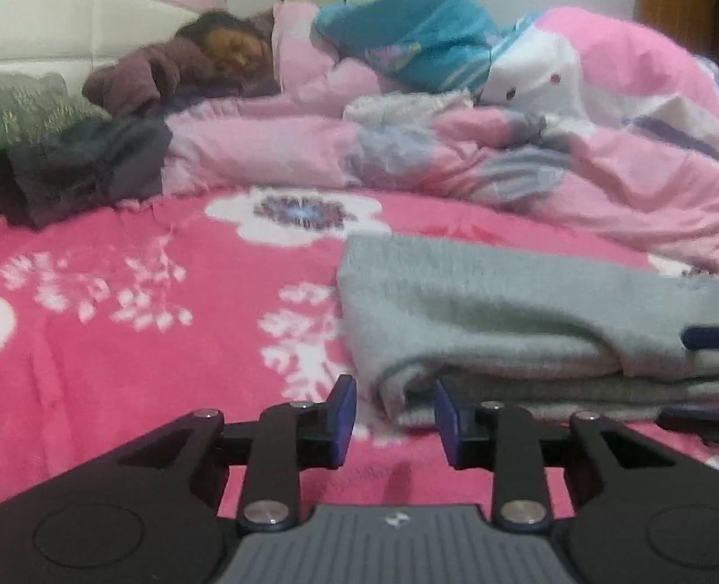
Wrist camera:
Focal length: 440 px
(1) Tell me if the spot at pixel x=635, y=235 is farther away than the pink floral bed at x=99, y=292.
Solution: yes
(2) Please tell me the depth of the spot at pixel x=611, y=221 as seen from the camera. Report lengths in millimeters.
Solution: ~607 mm
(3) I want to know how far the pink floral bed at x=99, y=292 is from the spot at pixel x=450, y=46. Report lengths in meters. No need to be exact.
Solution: ~0.78 m
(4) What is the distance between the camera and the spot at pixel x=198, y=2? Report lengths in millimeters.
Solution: ~1182 mm
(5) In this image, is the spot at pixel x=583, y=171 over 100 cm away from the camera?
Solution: no
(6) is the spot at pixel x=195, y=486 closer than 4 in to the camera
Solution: yes
